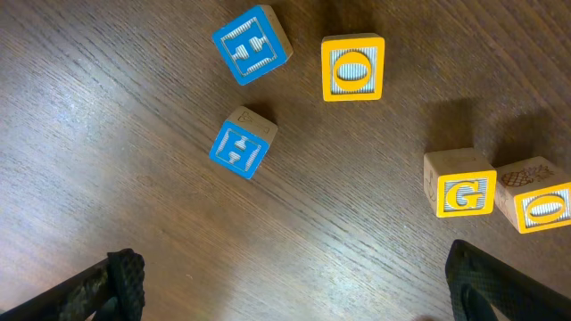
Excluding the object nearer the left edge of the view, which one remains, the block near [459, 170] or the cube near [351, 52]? the block
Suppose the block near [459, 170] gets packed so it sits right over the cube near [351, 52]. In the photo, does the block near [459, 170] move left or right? left
